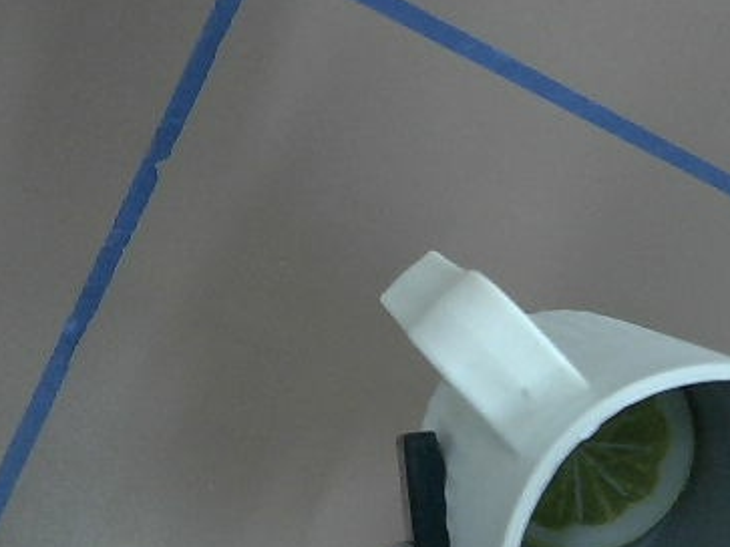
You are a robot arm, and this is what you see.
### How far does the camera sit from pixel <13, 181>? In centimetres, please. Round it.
38

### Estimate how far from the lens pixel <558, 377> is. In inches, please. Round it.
8

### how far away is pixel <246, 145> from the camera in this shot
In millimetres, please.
406

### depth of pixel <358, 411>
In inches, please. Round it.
19

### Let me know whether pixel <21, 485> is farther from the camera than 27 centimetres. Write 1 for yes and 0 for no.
1

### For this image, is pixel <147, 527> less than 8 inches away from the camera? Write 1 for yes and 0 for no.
0

